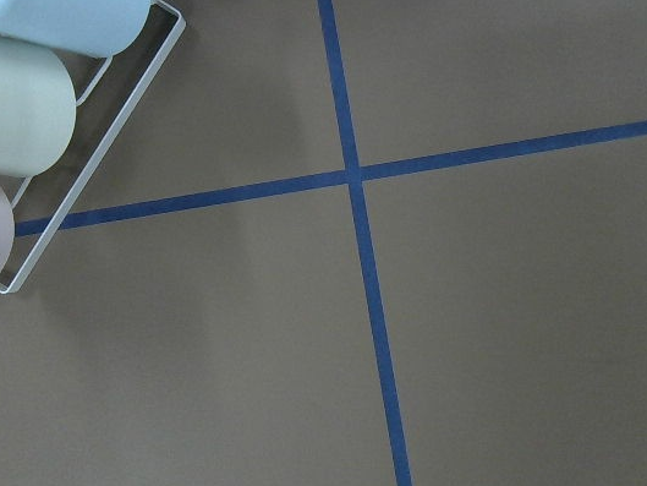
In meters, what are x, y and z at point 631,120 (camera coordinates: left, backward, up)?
(-0.211, -0.395, 0.084)

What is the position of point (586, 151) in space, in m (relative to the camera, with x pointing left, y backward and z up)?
(-0.180, -0.394, 0.063)

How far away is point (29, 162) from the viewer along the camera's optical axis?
0.960 feet

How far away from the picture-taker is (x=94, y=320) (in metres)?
0.391

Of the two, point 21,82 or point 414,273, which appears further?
point 414,273

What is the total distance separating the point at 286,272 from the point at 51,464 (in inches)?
8.26

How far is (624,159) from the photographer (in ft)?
1.294

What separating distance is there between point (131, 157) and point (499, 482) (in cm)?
33.6

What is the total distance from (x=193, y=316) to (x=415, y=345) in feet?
0.503

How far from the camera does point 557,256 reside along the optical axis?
0.394 m

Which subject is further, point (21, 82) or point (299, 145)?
point (299, 145)

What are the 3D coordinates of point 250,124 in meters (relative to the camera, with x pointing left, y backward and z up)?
(0.051, -0.393, 0.083)

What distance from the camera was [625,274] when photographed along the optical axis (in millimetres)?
394

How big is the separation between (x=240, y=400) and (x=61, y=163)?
8.12 inches

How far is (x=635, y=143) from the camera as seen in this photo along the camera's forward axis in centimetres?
39.5

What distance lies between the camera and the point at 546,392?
0.393 meters

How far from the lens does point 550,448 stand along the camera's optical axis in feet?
1.290

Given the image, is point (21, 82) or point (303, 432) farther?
point (303, 432)

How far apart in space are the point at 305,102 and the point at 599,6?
214mm

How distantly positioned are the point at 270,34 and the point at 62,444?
0.319 metres

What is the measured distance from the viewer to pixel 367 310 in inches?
15.46
